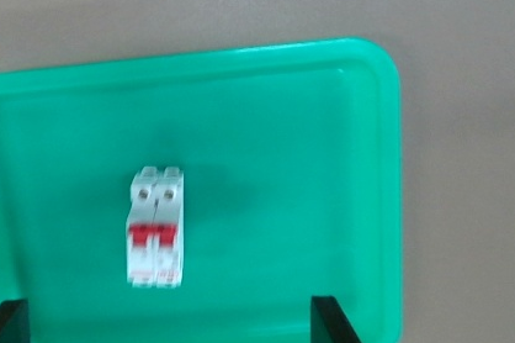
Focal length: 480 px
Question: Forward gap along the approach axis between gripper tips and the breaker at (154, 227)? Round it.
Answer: ~15 centimeters

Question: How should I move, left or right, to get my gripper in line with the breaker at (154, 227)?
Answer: Left

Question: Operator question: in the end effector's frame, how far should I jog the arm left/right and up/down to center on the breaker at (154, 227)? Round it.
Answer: Left 2 centimeters; down 2 centimeters

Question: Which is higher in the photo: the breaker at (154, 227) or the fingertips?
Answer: The breaker at (154, 227)

